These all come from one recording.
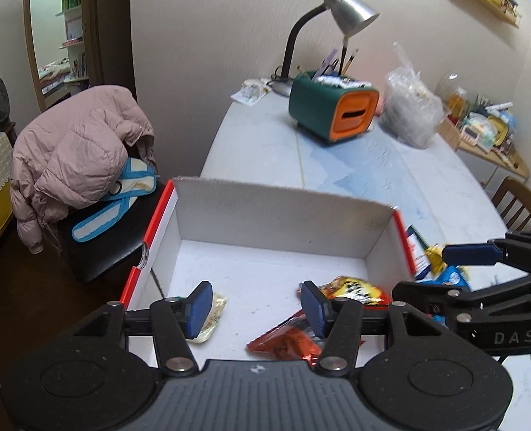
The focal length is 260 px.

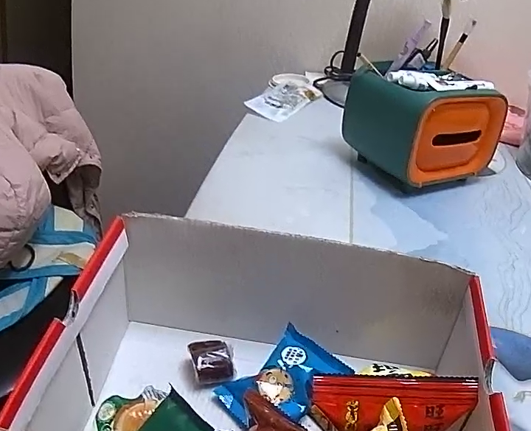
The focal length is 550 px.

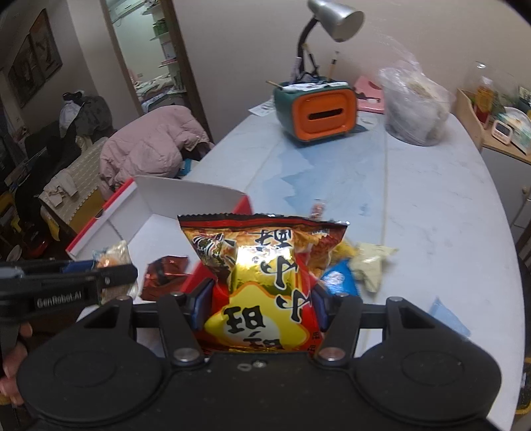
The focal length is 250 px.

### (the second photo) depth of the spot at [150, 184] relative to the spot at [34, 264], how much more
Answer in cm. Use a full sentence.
Measured from the camera, the spot at [150, 184] sits behind the spot at [34, 264] by 41.8 centimeters.

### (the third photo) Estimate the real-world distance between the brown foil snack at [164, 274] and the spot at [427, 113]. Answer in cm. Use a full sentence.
The estimated distance from the spot at [427, 113] to the brown foil snack at [164, 274] is 68.0 centimeters.

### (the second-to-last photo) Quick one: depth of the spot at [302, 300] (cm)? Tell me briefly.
The spot at [302, 300] is at a depth of 42.8 centimeters.

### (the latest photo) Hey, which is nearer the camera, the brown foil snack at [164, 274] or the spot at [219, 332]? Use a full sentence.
Of the brown foil snack at [164, 274] and the spot at [219, 332], the shallower in depth is the spot at [219, 332].

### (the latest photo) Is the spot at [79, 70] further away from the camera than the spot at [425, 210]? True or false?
true

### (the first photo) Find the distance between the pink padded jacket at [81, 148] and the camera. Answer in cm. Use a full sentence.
By my estimate, the pink padded jacket at [81, 148] is 61.0 centimeters from the camera.

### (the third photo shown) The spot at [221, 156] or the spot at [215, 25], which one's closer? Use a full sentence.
Of the spot at [215, 25] and the spot at [221, 156], the lower depth value goes to the spot at [221, 156].

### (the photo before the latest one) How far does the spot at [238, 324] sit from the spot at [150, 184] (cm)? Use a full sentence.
Taking depth into account, the spot at [150, 184] and the spot at [238, 324] are 96.8 centimeters apart.

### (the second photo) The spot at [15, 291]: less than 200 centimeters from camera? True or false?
true

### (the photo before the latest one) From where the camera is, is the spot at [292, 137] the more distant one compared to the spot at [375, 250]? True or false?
true

